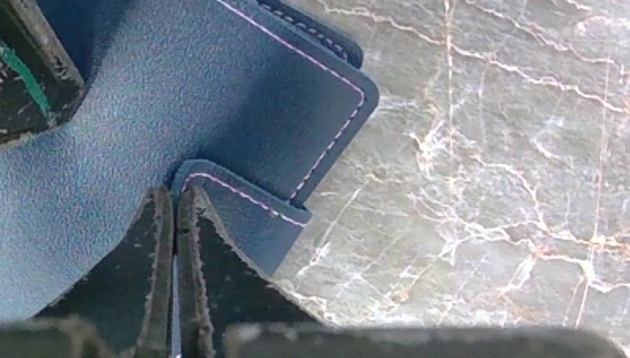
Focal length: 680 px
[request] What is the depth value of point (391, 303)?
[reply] Roughly 19.2 cm.
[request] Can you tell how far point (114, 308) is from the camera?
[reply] 8.1 cm from the camera.
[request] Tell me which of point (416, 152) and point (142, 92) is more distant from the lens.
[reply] Point (416, 152), it's more distant.
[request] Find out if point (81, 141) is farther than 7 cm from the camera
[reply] Yes.
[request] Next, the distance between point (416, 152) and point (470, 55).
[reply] Roughly 2.7 cm.
